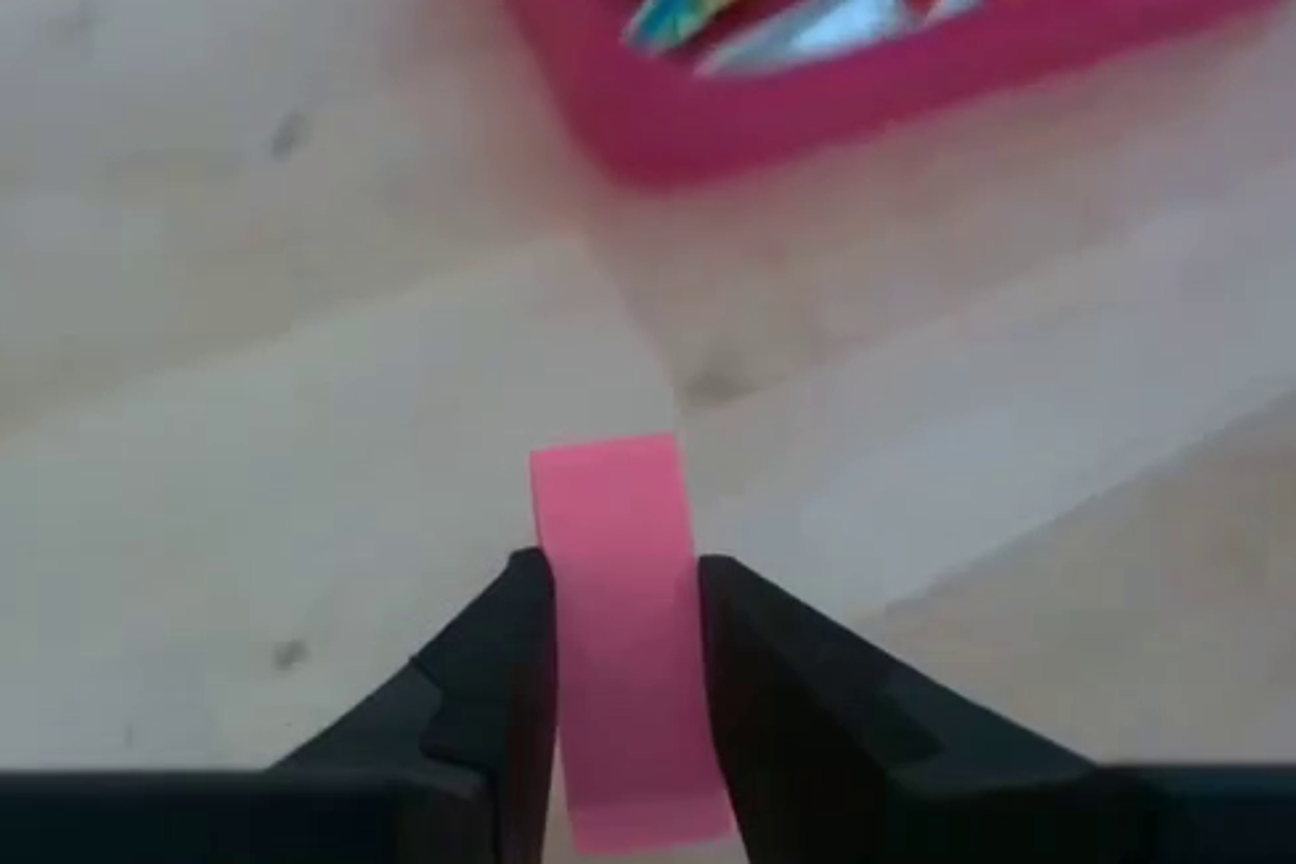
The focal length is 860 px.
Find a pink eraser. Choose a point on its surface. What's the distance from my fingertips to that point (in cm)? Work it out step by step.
Where the fingertips would meet: pixel (632, 597), depth ≈ 11.0 cm
Pink eraser: pixel (642, 775), depth ≈ 9.7 cm
Ahead = object depth − fingertip depth = 9.7 − 11.0 = -1.3 cm
Right of the fingertips ≈ 0.0 cm
Down from the fingertips ≈ 1.8 cm
Straight-line distance = √(ahead² + right² + down²) = √((-1.3)² + 0.0² + 1.8²) = 2.2 cm
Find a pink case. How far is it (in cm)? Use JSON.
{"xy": [671, 125], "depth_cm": 15.7}
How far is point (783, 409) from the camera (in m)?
0.158
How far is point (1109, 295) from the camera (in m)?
0.172
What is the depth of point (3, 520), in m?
0.139
